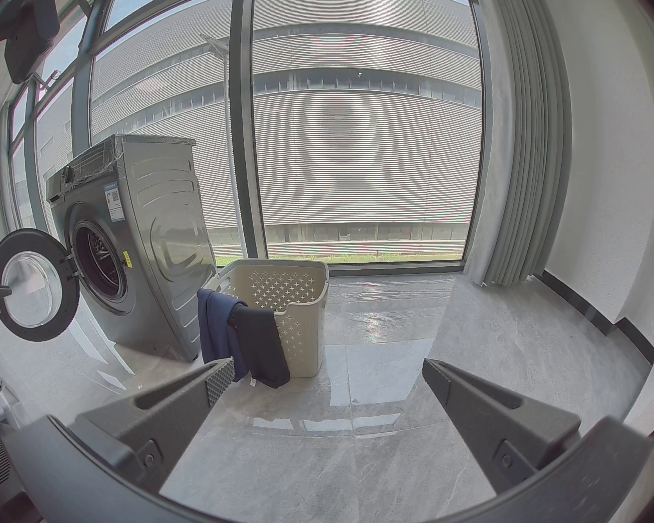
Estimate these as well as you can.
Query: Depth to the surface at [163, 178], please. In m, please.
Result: 0.532 metres from the camera.
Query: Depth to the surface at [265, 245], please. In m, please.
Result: 1.280 metres from the camera.
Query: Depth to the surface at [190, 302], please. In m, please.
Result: 0.697 metres from the camera.
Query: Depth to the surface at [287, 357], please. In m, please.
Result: 0.602 metres from the camera.
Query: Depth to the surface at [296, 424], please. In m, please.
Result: 0.511 metres from the camera.
